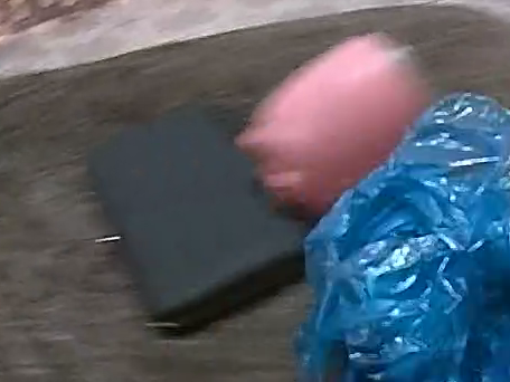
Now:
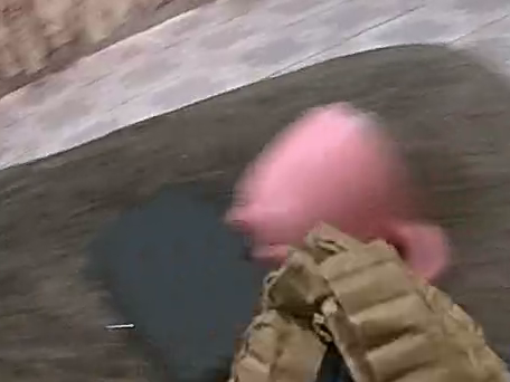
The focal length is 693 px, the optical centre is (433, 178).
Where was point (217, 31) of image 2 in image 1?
out of view
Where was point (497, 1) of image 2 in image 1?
out of view
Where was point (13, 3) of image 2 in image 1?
out of view
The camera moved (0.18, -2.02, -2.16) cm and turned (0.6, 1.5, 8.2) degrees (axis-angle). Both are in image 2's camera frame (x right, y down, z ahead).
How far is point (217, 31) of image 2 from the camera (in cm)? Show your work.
In image 1: out of view, so can't triangulate
Depth ≈ 228.6 cm
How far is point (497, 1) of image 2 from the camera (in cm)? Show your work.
In image 1: out of view, so can't triangulate
Depth ≈ 215.2 cm
